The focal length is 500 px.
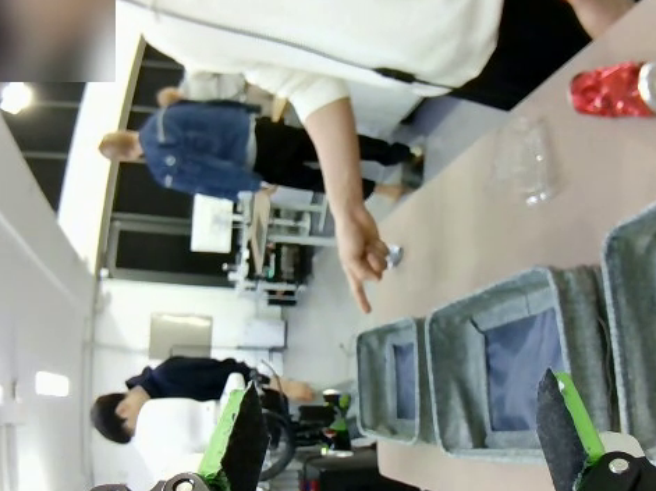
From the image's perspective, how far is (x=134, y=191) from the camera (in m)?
6.02

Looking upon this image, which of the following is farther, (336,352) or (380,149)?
(336,352)

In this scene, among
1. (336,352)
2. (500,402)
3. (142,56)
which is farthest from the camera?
(142,56)

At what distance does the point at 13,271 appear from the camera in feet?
9.97

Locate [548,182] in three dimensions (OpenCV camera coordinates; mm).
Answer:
(292, -85, 634)

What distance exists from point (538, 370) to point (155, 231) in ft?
19.14

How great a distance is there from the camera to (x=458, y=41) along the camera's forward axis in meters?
0.69

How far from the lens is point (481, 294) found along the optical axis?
0.64 metres

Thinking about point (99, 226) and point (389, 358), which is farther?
point (99, 226)

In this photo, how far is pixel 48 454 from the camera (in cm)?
341.4

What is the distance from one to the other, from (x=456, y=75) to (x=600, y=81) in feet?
0.99

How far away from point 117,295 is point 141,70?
8.360ft

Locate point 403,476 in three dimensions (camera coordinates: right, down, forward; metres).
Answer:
(0.150, 0.479, 0.975)

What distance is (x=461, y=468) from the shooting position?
774mm

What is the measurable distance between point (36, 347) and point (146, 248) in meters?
2.50

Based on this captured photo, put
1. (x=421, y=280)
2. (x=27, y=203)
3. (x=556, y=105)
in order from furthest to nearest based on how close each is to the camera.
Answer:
(x=27, y=203)
(x=421, y=280)
(x=556, y=105)

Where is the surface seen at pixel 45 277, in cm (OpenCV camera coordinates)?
(-230.8, 24.4, 371.6)

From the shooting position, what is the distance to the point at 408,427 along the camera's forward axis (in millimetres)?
960

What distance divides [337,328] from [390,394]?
314.2 cm

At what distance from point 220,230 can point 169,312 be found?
5.577ft

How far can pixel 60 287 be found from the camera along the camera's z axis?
13.718ft

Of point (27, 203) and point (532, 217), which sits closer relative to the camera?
point (532, 217)

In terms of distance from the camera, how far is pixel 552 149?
0.63m
